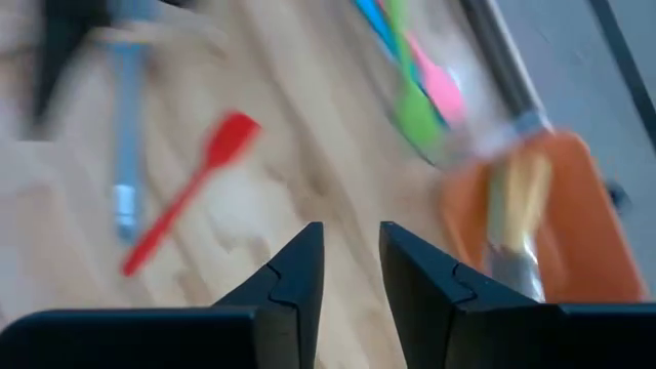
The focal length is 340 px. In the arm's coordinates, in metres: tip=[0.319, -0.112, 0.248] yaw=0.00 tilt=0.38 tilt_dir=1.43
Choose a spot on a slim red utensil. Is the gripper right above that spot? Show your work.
Slim red utensil: at (238, 128)
Going straight down, the gripper lands at: (322, 202)
Error right in the image ≈ -0.090 m
Error up in the image ≈ 0.079 m
Image right, in the arm's axes = (cos(yaw), sin(yaw)) = (cos(0.00), sin(0.00)) = (1.000, 0.000)
Image up, in the arm's axes = (-sin(yaw), cos(yaw)) = (0.000, 1.000)
Move = error right × image right + error up × image up = -0.090 × (1.000, 0.000) + 0.079 × (0.000, 1.000) = (-0.090, 0.079) m
Goal = tip + move = (0.319, -0.112) + (-0.090, 0.079) = (0.229, -0.033) m
Length of the move = √((-0.090)² + 0.079²) = 0.120 m
Lined up (within 0.02 m)? 0.120 ≥ 0.02, so no
